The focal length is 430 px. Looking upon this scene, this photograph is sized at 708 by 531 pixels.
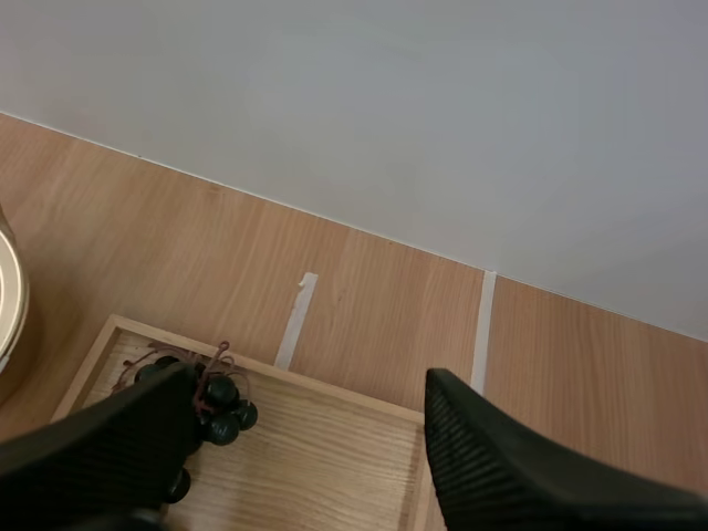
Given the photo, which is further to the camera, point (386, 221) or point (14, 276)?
point (386, 221)

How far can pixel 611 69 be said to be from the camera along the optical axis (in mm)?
217

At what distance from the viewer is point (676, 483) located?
0.365m

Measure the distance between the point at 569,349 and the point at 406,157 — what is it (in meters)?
0.241

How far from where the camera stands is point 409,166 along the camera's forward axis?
31.8 centimetres

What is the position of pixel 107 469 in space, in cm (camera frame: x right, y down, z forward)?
(-4.6, 3.7, 7.9)

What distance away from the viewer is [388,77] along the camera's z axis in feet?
0.838

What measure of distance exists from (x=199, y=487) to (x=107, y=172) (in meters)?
0.282

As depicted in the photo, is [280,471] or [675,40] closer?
[675,40]

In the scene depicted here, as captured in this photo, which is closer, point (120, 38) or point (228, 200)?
point (120, 38)

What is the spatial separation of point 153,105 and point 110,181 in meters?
0.096

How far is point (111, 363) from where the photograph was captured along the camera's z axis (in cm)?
31.3

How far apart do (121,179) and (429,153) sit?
0.277 meters

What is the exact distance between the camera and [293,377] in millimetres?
319

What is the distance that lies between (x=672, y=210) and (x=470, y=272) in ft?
0.549

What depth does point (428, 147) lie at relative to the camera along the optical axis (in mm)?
297

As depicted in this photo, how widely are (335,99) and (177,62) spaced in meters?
0.110

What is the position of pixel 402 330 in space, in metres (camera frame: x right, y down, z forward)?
(0.039, 0.053, 0.376)

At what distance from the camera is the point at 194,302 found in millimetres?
352

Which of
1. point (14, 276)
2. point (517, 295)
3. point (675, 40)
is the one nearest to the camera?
point (675, 40)

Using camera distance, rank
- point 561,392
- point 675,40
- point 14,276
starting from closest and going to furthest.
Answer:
point 675,40
point 14,276
point 561,392

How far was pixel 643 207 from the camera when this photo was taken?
0.967 feet

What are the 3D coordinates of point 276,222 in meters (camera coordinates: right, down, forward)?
(-0.075, -0.043, 0.396)
